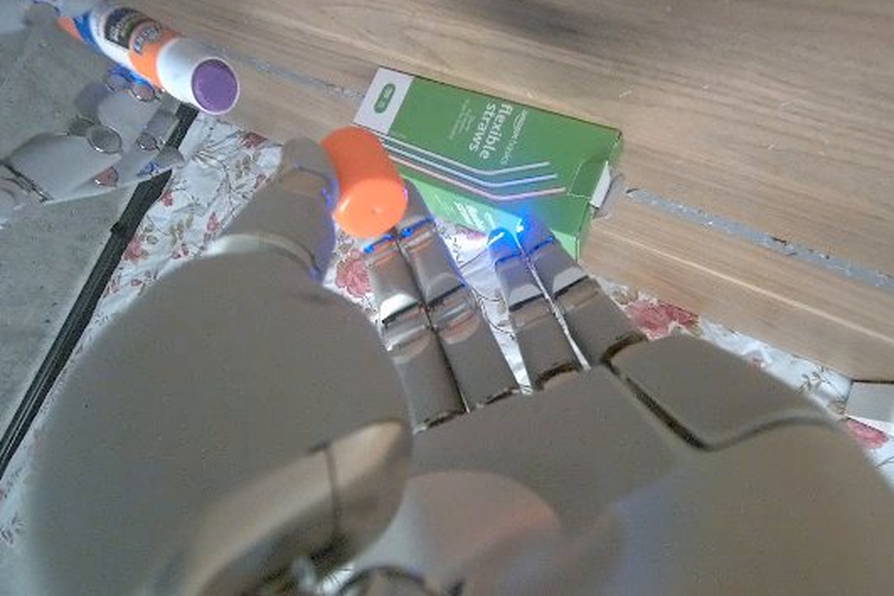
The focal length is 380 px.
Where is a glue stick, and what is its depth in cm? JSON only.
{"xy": [167, 58], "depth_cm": 17.4}
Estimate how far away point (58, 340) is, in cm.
74.3
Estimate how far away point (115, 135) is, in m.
0.203
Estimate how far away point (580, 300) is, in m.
0.116
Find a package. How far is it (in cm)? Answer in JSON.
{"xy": [500, 159], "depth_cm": 25.8}
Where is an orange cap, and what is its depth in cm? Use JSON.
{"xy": [372, 201], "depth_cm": 13.1}
